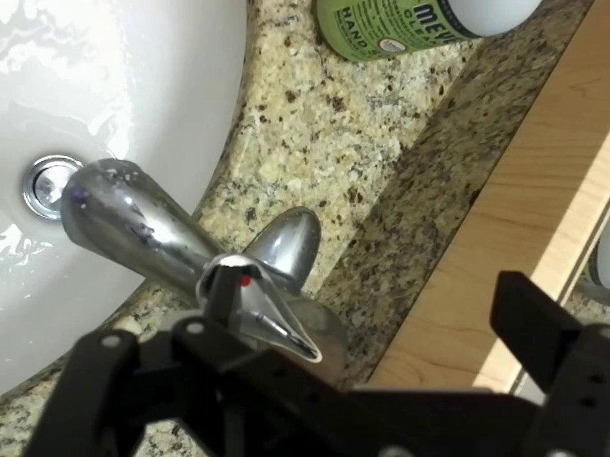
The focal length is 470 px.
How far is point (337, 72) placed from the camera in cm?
31.9

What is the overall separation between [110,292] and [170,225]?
0.361ft

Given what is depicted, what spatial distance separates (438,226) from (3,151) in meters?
0.273

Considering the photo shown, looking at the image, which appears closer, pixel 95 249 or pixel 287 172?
pixel 95 249

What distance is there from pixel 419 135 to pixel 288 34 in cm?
13.3

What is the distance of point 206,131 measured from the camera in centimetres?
29.3

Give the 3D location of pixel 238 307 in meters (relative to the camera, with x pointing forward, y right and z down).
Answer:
(0.140, -0.020, 0.024)

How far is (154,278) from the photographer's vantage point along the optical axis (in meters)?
0.205

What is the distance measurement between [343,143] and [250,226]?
9.1 centimetres

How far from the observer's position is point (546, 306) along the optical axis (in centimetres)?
13.5

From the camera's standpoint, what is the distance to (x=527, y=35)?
13.74 inches

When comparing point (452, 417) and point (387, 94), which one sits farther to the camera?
point (387, 94)

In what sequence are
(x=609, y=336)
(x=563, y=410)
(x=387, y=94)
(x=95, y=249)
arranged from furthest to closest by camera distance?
(x=387, y=94) → (x=95, y=249) → (x=609, y=336) → (x=563, y=410)

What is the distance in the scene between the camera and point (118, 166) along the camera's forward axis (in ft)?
0.619

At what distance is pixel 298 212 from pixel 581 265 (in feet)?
0.524

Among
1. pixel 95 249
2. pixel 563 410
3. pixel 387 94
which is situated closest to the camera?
pixel 563 410

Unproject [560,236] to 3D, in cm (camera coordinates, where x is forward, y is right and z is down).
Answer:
(23.9, 12.8, 0.4)

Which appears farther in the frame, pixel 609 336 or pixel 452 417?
pixel 609 336

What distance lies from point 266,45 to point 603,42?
204mm

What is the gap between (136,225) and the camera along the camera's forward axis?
18.6 centimetres

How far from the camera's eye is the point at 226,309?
12.5cm

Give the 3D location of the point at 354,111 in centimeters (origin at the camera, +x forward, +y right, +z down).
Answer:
(33.0, 3.5, -8.3)

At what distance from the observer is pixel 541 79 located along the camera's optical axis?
310 millimetres
